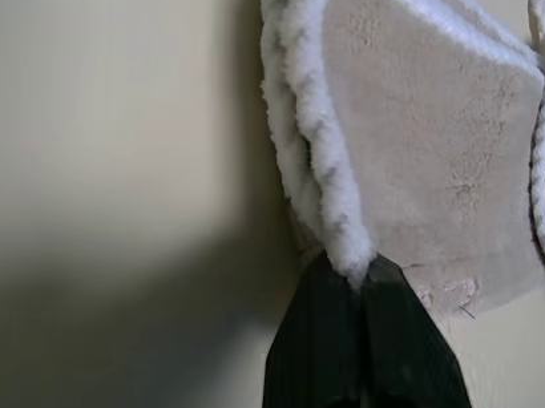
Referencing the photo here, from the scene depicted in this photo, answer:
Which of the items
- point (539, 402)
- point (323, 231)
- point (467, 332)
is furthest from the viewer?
point (539, 402)

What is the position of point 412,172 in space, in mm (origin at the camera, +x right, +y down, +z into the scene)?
(40, -9, 148)

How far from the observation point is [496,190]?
0.19 metres

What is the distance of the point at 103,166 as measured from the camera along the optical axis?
113 mm

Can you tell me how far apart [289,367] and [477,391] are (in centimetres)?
22.5

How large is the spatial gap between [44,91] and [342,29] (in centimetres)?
6.7

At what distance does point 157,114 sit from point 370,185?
0.179 feet

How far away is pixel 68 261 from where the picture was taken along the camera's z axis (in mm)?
108

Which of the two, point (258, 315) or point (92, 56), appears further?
point (258, 315)

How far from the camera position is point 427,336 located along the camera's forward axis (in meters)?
0.09

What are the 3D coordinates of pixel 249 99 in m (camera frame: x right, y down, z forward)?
(-0.006, -0.028, 0.143)

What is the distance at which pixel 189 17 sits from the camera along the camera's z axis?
0.13 meters

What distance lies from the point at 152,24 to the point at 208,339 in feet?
0.26

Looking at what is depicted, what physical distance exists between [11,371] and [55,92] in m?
0.05

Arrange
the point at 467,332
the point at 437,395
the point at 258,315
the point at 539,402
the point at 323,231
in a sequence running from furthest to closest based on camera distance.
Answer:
the point at 539,402
the point at 467,332
the point at 258,315
the point at 323,231
the point at 437,395

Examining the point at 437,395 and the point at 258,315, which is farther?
the point at 258,315

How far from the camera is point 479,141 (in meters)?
0.18

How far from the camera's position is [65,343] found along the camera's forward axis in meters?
0.11

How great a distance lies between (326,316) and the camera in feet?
0.29

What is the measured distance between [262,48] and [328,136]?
0.04 meters

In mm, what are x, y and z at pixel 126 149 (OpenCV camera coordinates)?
(-32, -12, 117)

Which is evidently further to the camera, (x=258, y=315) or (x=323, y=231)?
(x=258, y=315)

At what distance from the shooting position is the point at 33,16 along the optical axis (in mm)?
101
